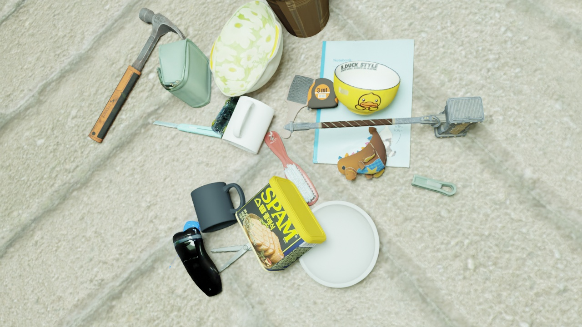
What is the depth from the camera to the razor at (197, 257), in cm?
78.4
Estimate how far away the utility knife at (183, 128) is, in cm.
87.7
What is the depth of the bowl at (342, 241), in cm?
74.2
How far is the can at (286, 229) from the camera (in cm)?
73.3
